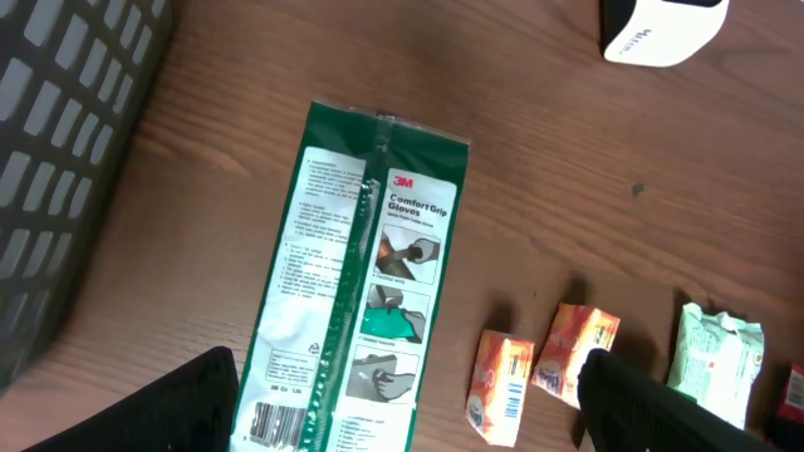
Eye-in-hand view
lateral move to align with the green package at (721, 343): Right by 278 mm
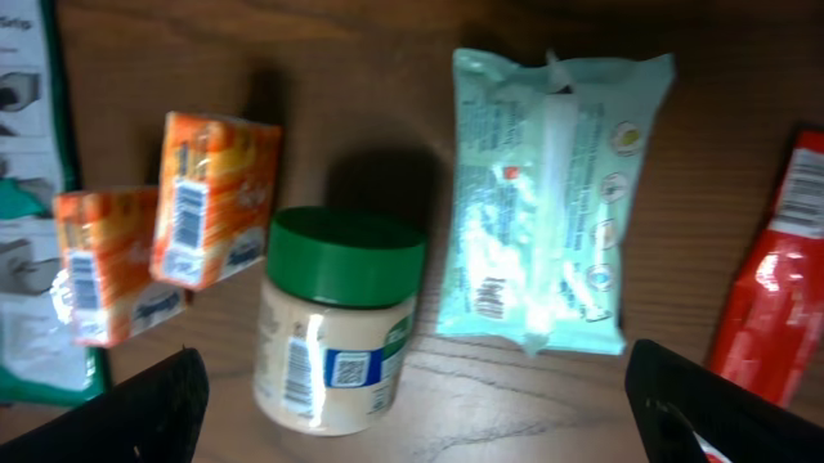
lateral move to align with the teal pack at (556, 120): Right by 56 mm
